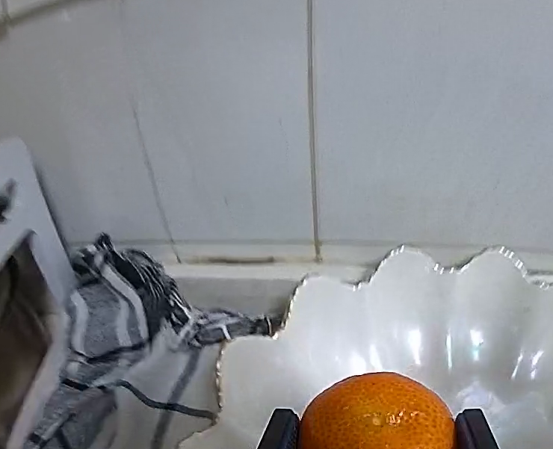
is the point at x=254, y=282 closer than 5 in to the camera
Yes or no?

No.

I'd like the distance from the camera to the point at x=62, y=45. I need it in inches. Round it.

10 in.

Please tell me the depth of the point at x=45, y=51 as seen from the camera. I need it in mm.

258 mm.

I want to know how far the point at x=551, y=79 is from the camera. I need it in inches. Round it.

9 in.

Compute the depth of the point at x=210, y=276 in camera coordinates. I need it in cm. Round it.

32 cm.

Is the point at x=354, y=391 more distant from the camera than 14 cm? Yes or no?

No.

